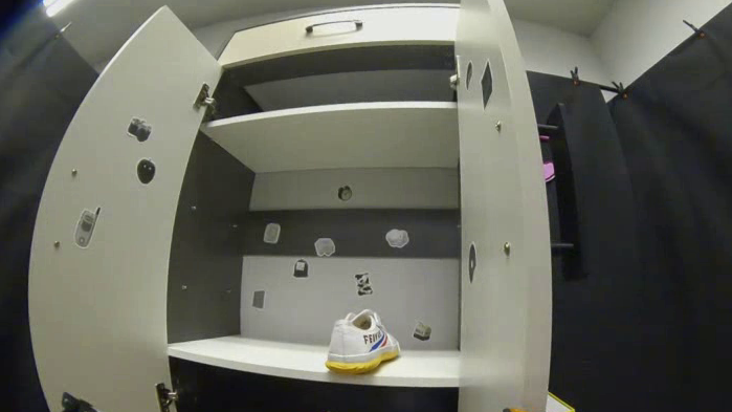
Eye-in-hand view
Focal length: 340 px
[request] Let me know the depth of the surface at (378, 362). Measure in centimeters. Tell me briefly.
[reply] Around 41.4 centimeters.
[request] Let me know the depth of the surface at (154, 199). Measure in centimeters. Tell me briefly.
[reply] Around 46.2 centimeters.
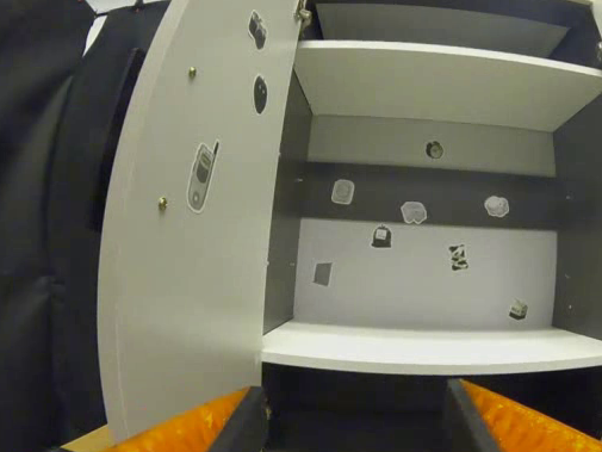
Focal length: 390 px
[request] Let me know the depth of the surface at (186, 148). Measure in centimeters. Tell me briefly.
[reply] Around 23.5 centimeters.
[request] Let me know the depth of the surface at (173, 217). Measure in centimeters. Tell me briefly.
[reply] Around 22.7 centimeters.
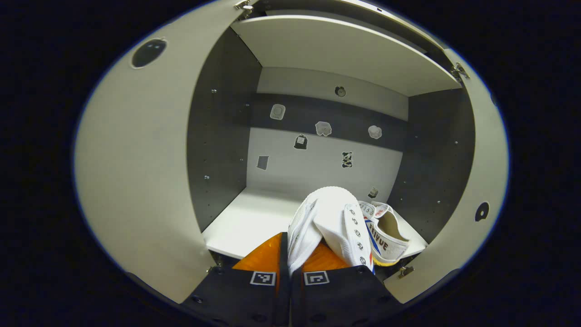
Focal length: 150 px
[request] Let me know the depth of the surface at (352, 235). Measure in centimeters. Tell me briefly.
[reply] Around 9.2 centimeters.
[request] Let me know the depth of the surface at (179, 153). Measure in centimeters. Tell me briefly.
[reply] Around 13.0 centimeters.
